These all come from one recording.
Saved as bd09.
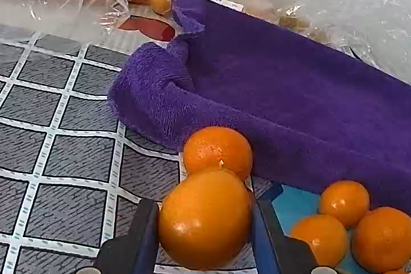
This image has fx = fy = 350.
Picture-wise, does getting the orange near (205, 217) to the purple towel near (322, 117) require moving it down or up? Up.
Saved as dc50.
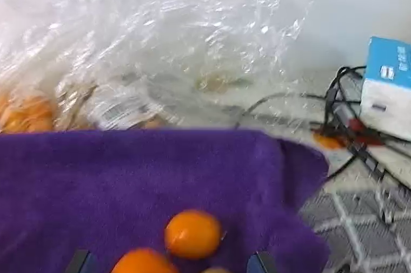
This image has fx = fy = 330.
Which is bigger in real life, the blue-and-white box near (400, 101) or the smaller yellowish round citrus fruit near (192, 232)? The blue-and-white box.
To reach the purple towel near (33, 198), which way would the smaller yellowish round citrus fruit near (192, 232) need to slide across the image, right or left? Left.
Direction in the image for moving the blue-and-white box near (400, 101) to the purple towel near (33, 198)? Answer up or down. Down.
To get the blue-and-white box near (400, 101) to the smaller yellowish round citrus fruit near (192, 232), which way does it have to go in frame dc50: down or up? Down.
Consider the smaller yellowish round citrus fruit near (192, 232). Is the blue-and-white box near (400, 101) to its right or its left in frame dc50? Right.
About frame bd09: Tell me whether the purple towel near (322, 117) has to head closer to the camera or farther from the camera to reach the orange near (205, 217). Closer.
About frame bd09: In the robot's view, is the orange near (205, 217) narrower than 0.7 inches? No.
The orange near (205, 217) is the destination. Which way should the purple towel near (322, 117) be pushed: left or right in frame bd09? Left.
